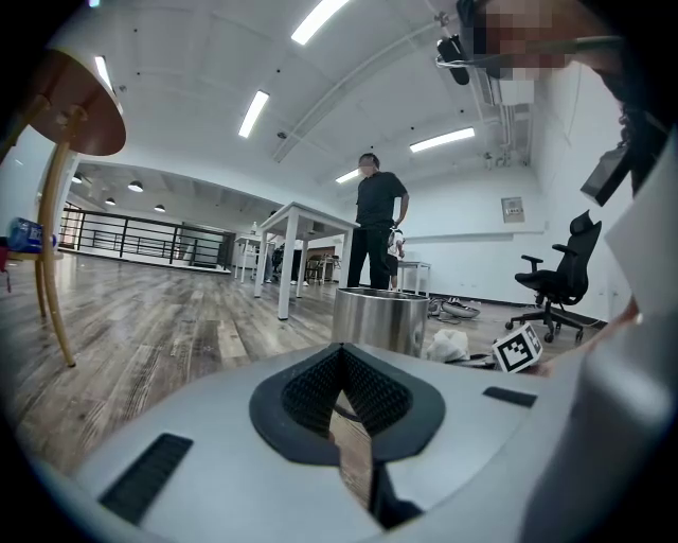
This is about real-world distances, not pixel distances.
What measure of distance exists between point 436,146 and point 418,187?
1.201m

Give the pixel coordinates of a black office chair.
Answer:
(567, 264)

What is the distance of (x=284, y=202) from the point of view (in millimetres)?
4267

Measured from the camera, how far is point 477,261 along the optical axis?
2860 millimetres

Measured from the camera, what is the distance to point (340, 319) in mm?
350

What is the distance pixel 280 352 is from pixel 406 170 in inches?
183.96

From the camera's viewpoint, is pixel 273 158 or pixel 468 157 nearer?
pixel 468 157

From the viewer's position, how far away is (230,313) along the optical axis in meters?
0.897

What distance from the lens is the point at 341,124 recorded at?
107.74 inches

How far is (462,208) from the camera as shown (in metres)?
3.025

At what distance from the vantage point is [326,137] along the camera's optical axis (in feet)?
10.289

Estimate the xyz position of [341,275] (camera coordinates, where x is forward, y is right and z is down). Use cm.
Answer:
(128.8, 1.7, 5.6)

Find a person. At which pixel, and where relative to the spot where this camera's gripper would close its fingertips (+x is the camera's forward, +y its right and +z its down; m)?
(378, 223), offset (1.406, 0.376, -0.495)

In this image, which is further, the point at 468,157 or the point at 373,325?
the point at 468,157

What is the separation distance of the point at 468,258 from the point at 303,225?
3.619m

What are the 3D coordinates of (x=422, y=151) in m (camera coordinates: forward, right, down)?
(2.949, 1.889, -2.682)

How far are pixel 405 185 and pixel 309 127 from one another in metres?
2.908

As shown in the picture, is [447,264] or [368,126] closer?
[368,126]

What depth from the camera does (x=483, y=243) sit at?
2.767 metres
